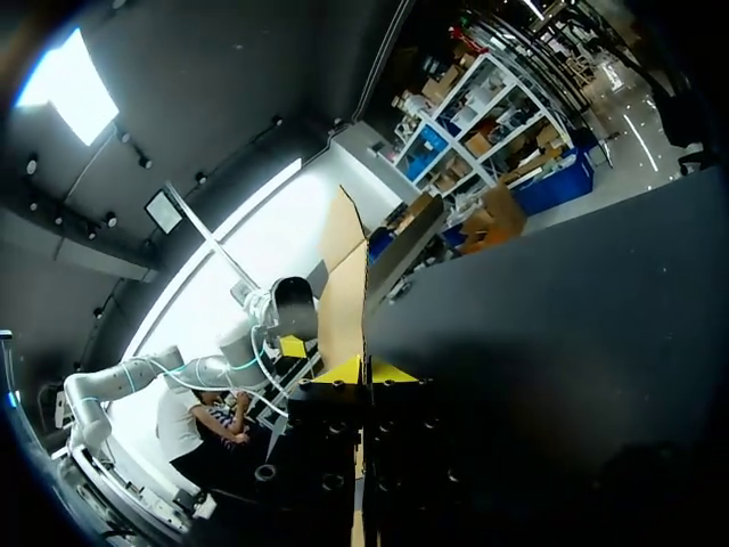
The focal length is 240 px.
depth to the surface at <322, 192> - 355 cm
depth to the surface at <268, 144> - 324 cm
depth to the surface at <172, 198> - 129 cm
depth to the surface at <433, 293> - 52 cm
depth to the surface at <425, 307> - 50 cm
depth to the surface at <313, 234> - 342 cm
